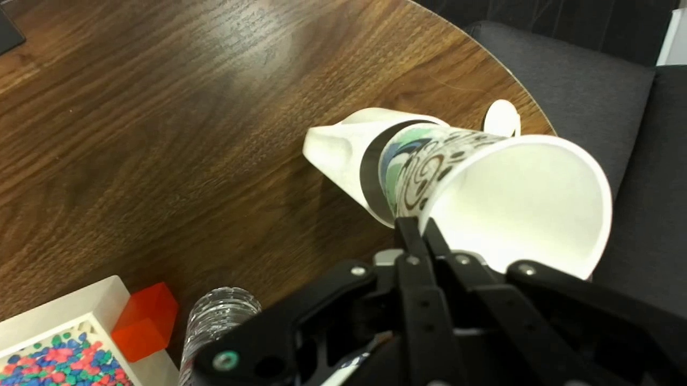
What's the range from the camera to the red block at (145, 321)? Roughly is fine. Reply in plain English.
The red block at (145, 321) appears at a camera distance of 11 inches.
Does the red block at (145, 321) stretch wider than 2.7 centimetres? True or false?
True.
